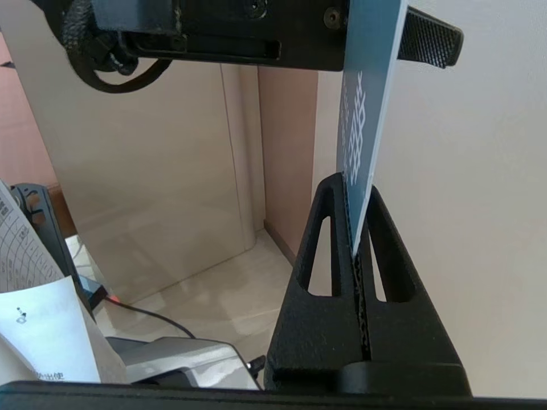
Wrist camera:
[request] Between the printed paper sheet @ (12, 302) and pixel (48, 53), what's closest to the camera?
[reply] the printed paper sheet @ (12, 302)
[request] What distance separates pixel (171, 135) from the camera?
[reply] 32.9 inches
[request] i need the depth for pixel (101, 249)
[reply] 36.2 inches
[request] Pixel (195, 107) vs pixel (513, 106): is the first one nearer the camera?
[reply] no
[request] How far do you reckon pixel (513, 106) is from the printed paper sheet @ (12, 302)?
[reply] 16.2 inches
